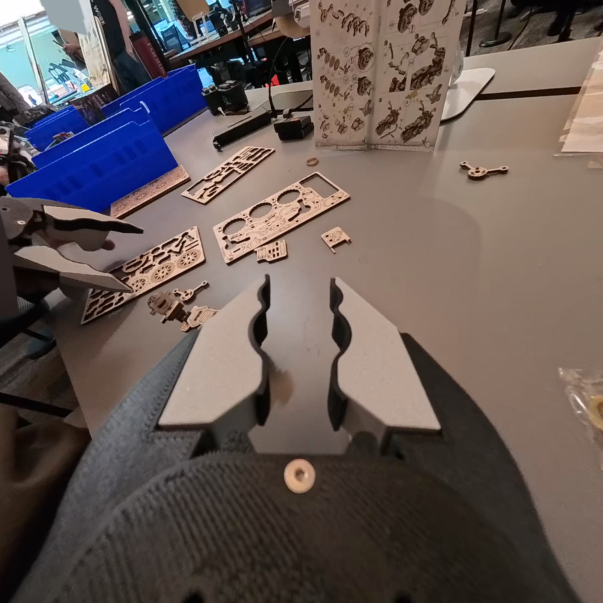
Query: What's the depth of pixel (x=256, y=212) in this frame?
Result: Approximately 13.6 inches.
Query: How far from the camera would you say pixel (x=205, y=133) is?
Result: Approximately 26.0 inches.
Query: What depth does the camera see pixel (x=71, y=331) at?
Result: Approximately 11.9 inches.
Query: Calculate the distance from pixel (x=256, y=212) to pixel (x=68, y=130).
Result: Approximately 57.2 inches.
Query: What's the distance from my viewpoint to pixel (x=68, y=130)?
Result: Approximately 45.7 inches.
Query: Distance of pixel (x=48, y=433) from the lens?
Result: Approximately 8.7 inches.
Query: Pixel (x=131, y=9) is less than 20 inches from camera, true?
Result: No.
